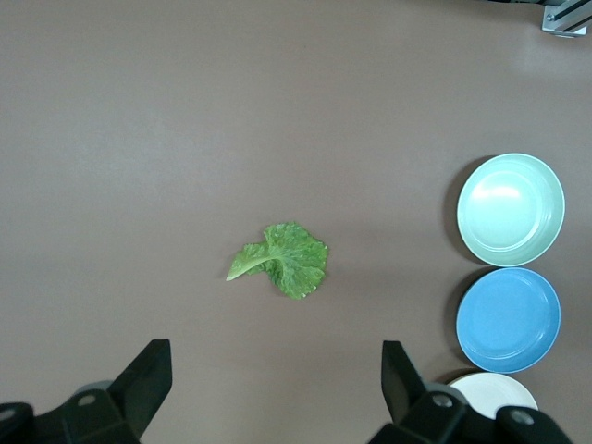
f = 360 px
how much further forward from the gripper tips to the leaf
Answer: 43.9 cm.
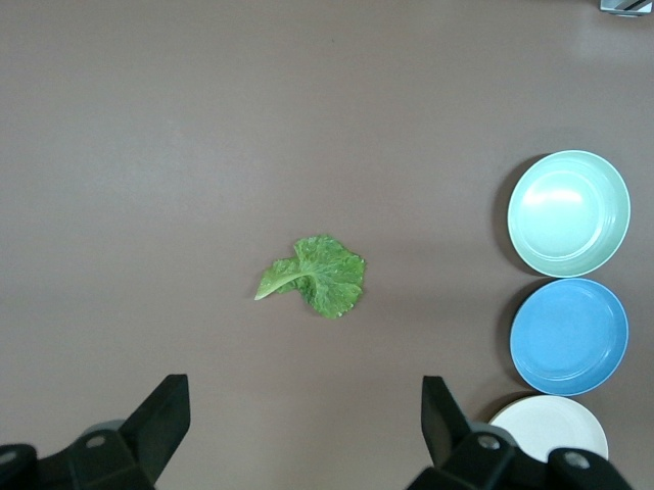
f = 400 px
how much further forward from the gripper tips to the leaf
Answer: 44.7 cm.
